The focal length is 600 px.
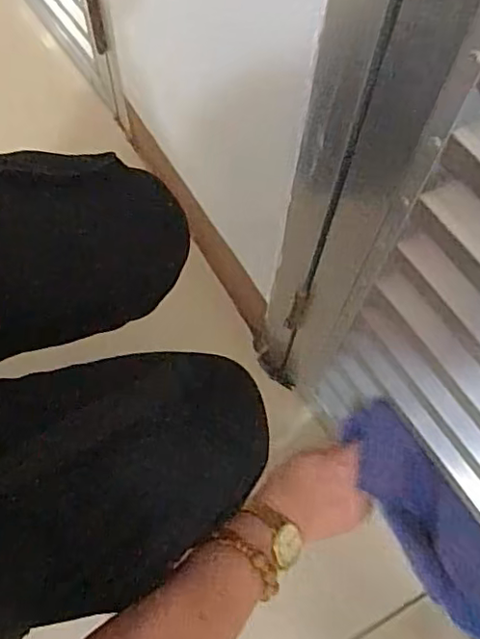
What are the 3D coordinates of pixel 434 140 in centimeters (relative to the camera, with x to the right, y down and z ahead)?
(9.1, -8.6, 30.2)

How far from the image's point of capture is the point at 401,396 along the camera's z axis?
0.491m

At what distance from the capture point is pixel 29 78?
89.0 cm

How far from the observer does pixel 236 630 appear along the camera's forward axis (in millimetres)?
404

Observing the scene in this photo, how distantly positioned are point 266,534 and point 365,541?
0.260 m

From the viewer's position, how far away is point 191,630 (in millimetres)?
385

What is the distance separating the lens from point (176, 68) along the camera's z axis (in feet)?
1.973

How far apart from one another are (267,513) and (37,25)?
81.5 cm

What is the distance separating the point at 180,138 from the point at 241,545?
1.430 ft

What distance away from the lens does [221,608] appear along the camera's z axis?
0.407 metres

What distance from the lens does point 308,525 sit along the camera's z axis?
19.44 inches

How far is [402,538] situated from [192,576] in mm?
192

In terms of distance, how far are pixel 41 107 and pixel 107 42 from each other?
0.686 ft

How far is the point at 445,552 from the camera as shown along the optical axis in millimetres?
491

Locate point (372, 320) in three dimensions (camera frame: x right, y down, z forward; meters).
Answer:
(0.097, 0.002, 0.469)

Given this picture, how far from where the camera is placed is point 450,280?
367 millimetres

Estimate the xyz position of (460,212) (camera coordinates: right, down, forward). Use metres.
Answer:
(0.114, -0.057, 0.333)

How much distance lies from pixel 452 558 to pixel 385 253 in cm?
25.8
